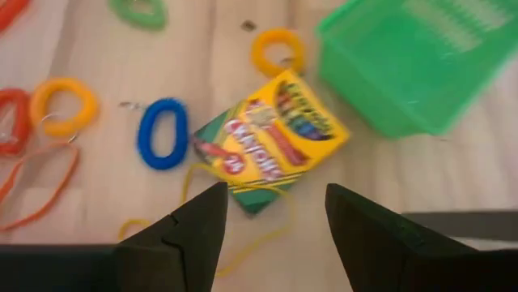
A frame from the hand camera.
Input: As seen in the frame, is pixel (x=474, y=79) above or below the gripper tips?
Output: In the frame, pixel (x=474, y=79) is above the gripper tips.
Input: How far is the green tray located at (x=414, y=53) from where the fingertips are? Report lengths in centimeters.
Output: It's 23.5 centimeters.
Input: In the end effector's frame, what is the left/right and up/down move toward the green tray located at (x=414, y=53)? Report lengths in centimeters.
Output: It's 14.4 centimeters to the right and 5.2 centimeters up in the gripper's frame.
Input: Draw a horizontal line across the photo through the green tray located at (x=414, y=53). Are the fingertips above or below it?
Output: The fingertips appear below the green tray located at (x=414, y=53) in the photo.
